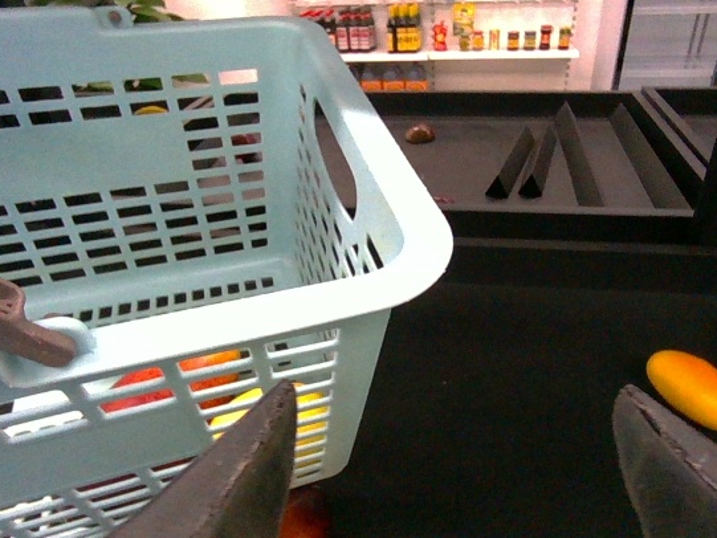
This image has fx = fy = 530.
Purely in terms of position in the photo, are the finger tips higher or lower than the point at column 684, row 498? higher
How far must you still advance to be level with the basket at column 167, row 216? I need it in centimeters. about 29.7 cm
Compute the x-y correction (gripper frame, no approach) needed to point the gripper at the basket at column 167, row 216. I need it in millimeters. left by 195 mm, then down by 87 mm
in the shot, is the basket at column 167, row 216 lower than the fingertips no
